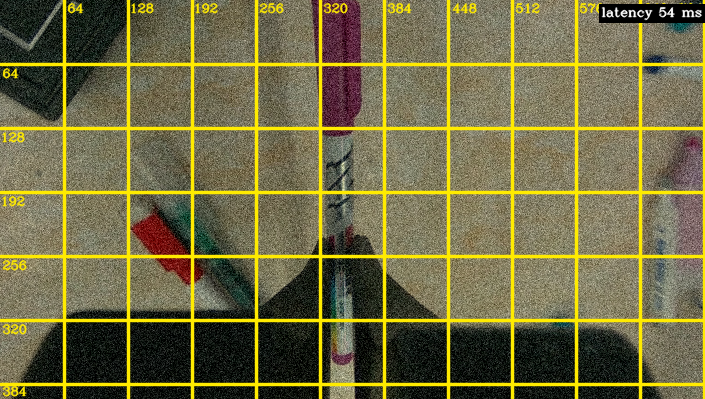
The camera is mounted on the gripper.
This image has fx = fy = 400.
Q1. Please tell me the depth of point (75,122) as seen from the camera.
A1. around 14.1 cm

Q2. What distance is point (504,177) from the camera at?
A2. around 20.4 cm

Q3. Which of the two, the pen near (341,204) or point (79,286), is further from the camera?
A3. point (79,286)

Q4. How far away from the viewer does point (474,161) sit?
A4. around 19.6 cm

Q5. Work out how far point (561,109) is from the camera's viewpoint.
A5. around 20.1 cm

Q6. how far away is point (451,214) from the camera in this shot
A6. around 20.1 cm

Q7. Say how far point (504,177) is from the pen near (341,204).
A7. around 11.1 cm

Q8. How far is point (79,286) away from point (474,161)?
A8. around 18.4 cm

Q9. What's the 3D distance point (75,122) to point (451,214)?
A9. around 16.7 cm

